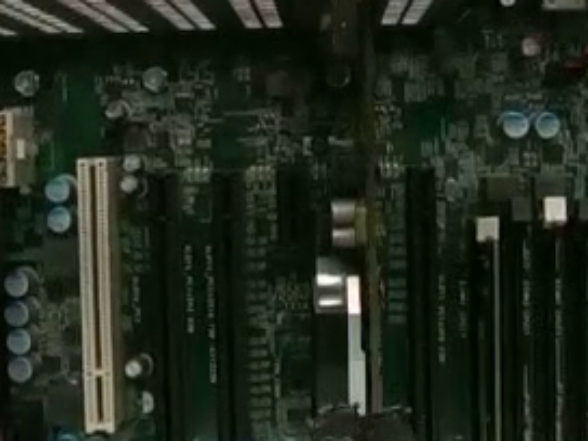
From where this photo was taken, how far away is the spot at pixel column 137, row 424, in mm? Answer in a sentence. Seen from the camera, the spot at pixel column 137, row 424 lies at a depth of 280mm.
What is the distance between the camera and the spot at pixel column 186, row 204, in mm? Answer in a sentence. Looking through the camera, the spot at pixel column 186, row 204 is about 275mm away.
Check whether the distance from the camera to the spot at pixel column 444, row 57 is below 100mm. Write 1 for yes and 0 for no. 0
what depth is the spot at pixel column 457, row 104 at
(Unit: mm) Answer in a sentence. Judging by eye, the spot at pixel column 457, row 104 is 270mm from the camera.
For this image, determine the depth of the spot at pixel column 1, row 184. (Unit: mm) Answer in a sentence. The spot at pixel column 1, row 184 is at a depth of 253mm.
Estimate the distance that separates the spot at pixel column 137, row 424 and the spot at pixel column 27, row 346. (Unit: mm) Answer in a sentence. A straight line from the spot at pixel column 137, row 424 to the spot at pixel column 27, row 346 would be 43mm long.
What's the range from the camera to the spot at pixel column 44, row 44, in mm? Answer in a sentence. The distance between the lens and the spot at pixel column 44, row 44 is 274mm.
